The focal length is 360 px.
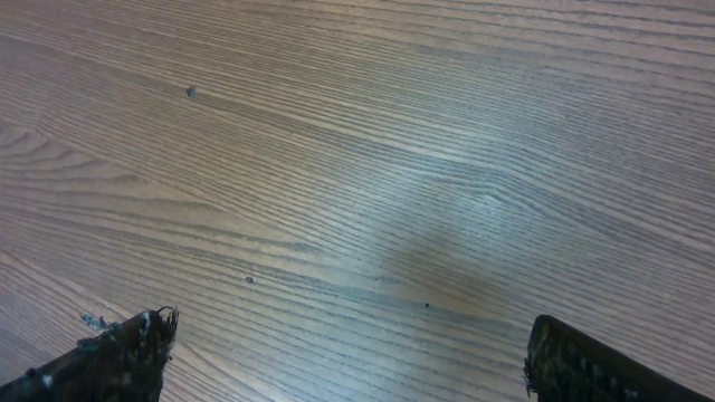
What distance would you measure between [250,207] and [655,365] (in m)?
0.311

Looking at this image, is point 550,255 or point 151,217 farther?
point 151,217

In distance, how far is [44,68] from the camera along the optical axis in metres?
0.371

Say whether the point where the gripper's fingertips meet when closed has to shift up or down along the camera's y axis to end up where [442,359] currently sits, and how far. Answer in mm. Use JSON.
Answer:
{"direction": "down", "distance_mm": 83}

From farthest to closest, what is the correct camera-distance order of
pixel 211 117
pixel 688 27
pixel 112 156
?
pixel 112 156, pixel 211 117, pixel 688 27

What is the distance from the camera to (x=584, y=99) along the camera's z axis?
0.833 ft

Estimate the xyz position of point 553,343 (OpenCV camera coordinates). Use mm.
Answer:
(47, 34, 85)

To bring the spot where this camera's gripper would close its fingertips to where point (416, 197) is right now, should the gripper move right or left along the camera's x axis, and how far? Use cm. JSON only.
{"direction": "right", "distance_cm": 4.7}

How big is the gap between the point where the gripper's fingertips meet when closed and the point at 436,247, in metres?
0.186

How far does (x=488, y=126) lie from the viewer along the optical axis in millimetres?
268

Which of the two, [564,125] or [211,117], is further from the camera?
[211,117]

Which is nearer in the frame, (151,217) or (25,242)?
(151,217)

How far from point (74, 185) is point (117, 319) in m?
0.138

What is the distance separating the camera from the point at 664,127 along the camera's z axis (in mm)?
242

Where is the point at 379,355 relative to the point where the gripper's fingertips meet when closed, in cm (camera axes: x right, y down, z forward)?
(1.9, 8.5, 18.0)

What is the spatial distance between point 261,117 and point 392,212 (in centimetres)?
13.8

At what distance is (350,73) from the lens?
0.968ft

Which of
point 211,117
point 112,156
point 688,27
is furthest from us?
point 112,156

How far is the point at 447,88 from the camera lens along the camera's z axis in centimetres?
27.6

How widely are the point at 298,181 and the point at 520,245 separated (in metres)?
0.175

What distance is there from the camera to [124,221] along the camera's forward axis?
336mm

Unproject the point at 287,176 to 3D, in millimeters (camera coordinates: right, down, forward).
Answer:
(-55, -18, 302)

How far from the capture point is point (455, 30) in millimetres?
278

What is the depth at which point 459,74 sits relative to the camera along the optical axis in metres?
0.275

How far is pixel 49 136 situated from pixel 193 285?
0.223 metres

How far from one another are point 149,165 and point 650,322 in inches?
16.26

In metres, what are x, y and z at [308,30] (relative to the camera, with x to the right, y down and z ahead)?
(-0.039, -0.142, 0.306)
